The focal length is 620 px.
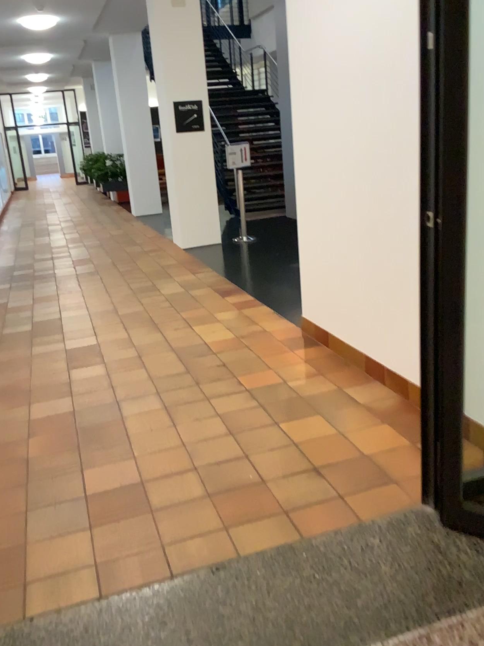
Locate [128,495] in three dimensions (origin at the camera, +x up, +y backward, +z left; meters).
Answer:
(-0.76, -2.74, 0.50)

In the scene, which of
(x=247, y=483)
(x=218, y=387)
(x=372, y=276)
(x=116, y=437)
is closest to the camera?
(x=247, y=483)

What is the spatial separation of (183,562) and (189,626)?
1.01ft

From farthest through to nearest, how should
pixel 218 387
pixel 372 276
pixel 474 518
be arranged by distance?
pixel 218 387 > pixel 372 276 > pixel 474 518

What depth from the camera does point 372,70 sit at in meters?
3.18

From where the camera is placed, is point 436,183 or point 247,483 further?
point 247,483

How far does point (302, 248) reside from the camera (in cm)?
443

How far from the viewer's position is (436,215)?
2.07 metres

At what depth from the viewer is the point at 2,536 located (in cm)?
254

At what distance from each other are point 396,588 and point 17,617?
1.27 m

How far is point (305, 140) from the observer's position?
411 centimetres

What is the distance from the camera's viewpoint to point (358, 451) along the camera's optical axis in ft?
9.66

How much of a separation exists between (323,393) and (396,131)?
153 centimetres

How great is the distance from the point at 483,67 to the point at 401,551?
1.88 m

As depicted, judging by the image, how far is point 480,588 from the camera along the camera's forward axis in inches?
81.1

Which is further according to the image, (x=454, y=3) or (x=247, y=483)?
(x=247, y=483)

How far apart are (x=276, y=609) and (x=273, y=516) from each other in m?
0.49

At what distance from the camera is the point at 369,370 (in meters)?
3.87

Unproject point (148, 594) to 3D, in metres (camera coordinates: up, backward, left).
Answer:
(-0.93, -2.15, 0.32)

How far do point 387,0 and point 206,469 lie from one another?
7.95 feet

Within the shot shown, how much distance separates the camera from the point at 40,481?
293cm

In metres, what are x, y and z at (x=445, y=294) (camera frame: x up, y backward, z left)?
(0.10, -2.15, -0.71)

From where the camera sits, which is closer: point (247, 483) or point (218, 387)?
point (247, 483)
